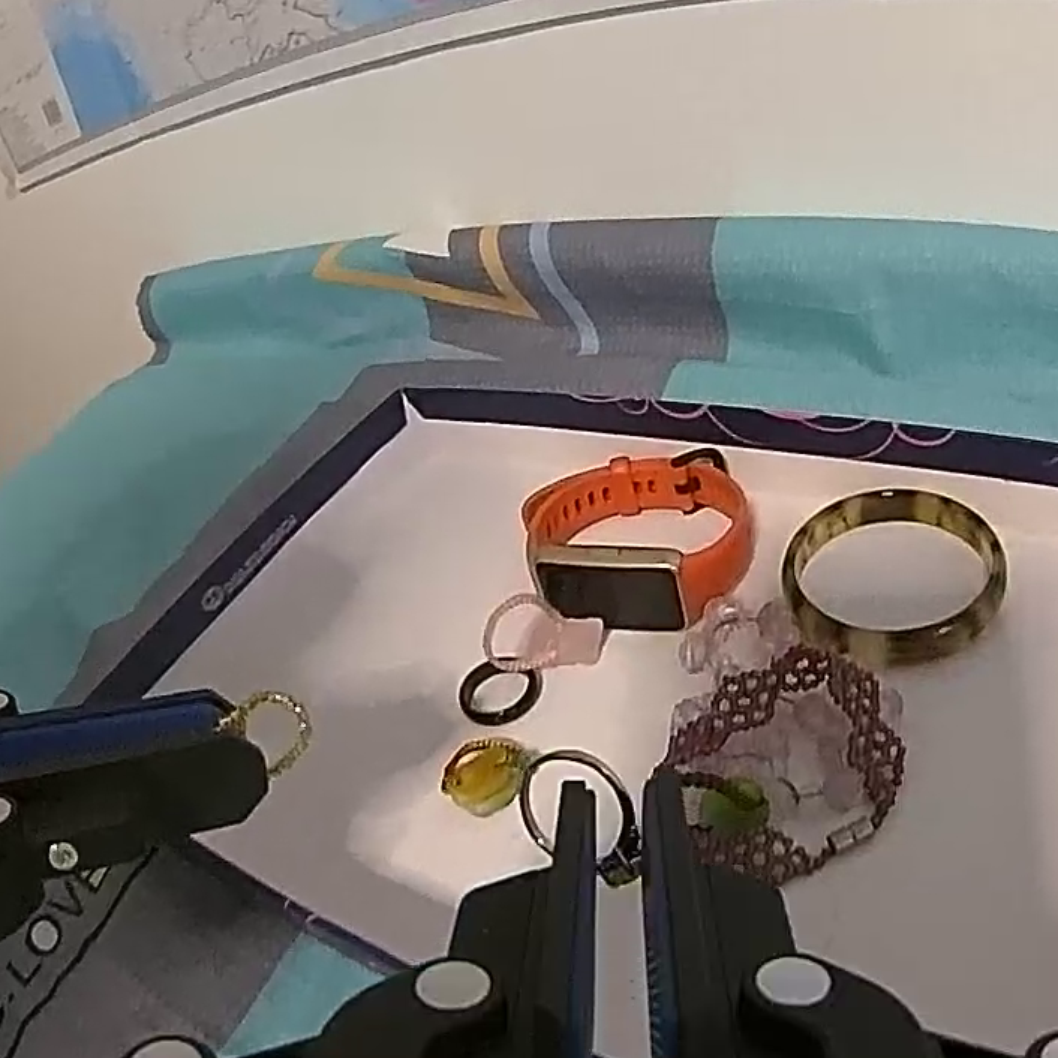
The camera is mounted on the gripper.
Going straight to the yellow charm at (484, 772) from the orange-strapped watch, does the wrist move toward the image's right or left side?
Left
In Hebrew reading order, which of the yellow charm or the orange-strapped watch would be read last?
The yellow charm
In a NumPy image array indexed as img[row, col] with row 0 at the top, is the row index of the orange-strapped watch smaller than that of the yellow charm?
Yes
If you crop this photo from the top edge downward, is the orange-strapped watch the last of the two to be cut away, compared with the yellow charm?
No
